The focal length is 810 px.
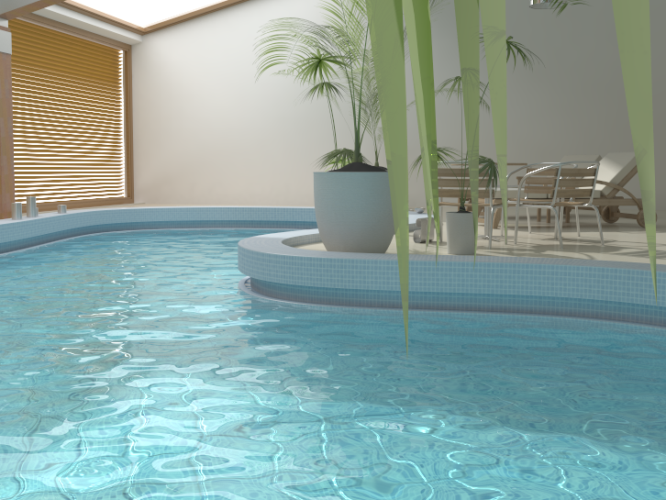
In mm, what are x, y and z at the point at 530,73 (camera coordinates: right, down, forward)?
(3300, -2949, 13759)

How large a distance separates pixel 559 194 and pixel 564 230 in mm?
2005

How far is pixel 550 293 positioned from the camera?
515 cm

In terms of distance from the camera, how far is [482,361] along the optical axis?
13.1 ft

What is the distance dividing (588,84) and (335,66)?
14.0 feet

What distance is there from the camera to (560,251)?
668 centimetres

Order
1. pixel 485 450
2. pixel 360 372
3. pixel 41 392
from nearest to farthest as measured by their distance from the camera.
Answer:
pixel 485 450 < pixel 41 392 < pixel 360 372

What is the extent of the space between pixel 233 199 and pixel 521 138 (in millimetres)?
5253

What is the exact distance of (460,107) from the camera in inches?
553

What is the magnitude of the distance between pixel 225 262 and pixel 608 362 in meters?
4.69

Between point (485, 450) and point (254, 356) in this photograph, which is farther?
point (254, 356)

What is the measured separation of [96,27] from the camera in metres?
13.5

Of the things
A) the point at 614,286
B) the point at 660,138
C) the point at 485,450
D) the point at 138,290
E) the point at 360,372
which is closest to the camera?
the point at 485,450

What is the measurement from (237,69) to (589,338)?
11397mm

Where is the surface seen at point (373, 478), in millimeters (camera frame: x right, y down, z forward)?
(121, 685, 2463)

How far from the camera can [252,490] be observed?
2.35 m

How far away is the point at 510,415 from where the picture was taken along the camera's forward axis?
312 centimetres

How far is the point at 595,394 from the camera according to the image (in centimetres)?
343

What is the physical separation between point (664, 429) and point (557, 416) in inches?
14.4

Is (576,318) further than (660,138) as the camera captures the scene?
No

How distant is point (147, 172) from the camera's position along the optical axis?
15393 mm

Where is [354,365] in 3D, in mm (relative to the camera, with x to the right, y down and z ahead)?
(100, 545, 3860)
